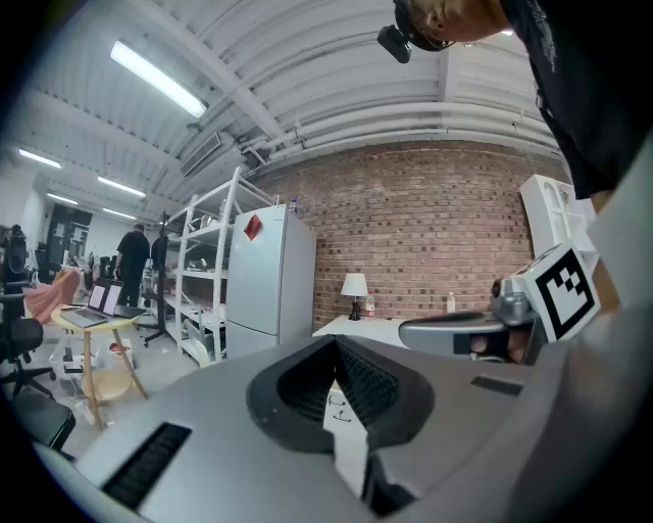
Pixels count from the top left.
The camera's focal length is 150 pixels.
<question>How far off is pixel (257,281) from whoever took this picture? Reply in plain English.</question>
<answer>The estimated depth of pixel (257,281) from the camera is 95 centimetres.</answer>
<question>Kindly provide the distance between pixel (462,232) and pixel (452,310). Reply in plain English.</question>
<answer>The straight-line distance between pixel (462,232) and pixel (452,310) is 65 centimetres.</answer>
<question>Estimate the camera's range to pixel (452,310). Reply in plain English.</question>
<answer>The distance from the camera to pixel (452,310) is 97 centimetres.</answer>
